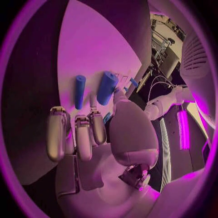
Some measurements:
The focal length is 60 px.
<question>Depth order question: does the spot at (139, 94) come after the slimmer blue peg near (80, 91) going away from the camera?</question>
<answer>yep</answer>
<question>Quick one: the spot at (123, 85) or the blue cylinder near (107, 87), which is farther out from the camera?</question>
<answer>the spot at (123, 85)</answer>
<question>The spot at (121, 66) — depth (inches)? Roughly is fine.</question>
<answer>6in</answer>
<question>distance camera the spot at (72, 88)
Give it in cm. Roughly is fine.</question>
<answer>9cm</answer>
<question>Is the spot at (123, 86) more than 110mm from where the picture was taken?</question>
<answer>yep</answer>
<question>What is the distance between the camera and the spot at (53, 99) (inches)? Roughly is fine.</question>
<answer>3in</answer>
